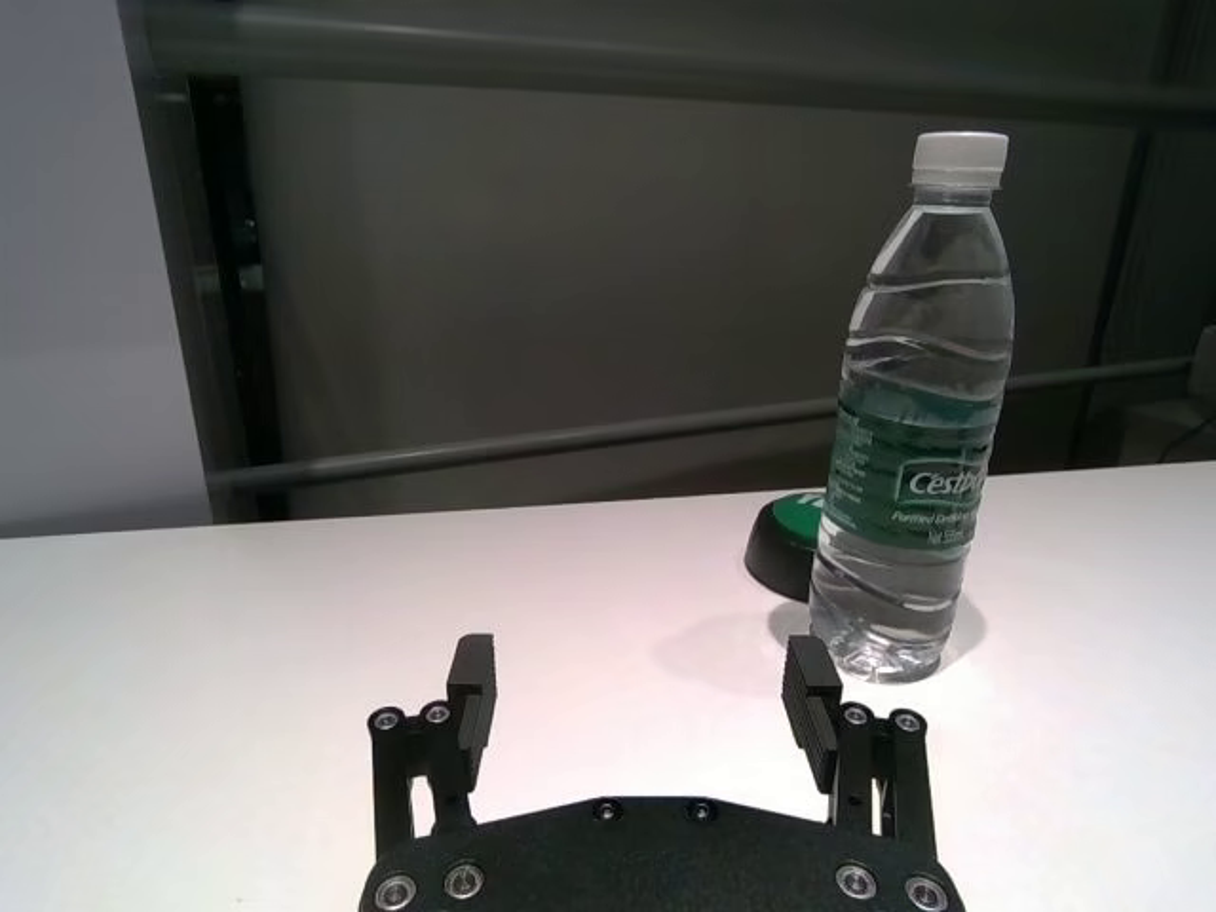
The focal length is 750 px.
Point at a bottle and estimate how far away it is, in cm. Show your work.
Pixel: (931, 327)
Edge pixels: (863, 676), (971, 134)
Size in the image = √((971 − 863)² + (676 − 134)²) = 553 px
True size ≈ 21.5 cm
Depth = focal length × true size ÷ size in the image = 750 × 21.5 ÷ 553 = 29.2 cm
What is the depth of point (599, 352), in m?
0.933
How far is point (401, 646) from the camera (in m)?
0.339
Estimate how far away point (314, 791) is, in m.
0.256
